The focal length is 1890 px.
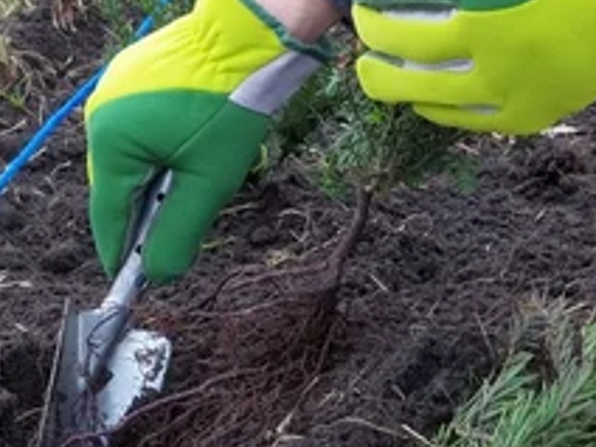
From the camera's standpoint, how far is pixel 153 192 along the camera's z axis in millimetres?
2469

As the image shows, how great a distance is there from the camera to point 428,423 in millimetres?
2429

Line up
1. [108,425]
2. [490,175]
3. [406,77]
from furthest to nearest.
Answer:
[490,175]
[108,425]
[406,77]

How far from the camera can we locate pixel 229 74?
7.72ft

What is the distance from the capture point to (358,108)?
95.2 inches

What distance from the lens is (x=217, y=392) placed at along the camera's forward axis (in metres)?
2.62

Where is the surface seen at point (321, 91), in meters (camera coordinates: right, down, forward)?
(0.03, -0.18, 2.63)

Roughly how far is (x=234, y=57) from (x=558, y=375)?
558 millimetres

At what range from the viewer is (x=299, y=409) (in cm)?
257

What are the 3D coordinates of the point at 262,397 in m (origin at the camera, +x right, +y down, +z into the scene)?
(-0.05, 0.24, 2.59)

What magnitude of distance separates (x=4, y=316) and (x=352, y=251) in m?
0.53

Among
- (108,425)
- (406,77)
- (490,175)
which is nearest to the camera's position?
(406,77)

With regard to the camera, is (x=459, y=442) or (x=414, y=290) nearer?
(x=459, y=442)

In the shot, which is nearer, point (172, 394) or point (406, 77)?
point (406, 77)

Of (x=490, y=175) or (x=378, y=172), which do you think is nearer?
(x=378, y=172)

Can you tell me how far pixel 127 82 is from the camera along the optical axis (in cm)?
238

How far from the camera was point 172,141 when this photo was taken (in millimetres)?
2374

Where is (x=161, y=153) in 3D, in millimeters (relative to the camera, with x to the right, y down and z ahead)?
(-172, -89, 2382)

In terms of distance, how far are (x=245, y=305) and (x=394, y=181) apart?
42cm

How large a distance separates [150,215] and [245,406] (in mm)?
304

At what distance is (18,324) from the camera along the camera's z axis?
109 inches

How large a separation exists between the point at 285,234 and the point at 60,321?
415mm

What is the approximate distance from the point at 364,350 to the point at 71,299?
0.45 metres
